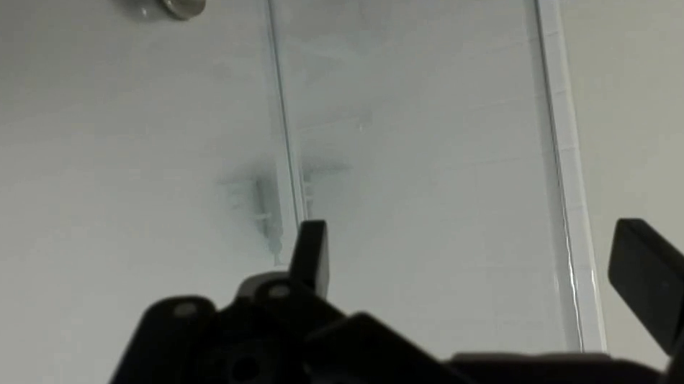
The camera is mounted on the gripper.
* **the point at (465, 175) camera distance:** 1.037 meters
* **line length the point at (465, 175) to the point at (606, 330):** 0.385 meters
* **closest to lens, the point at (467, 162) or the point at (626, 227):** the point at (626, 227)
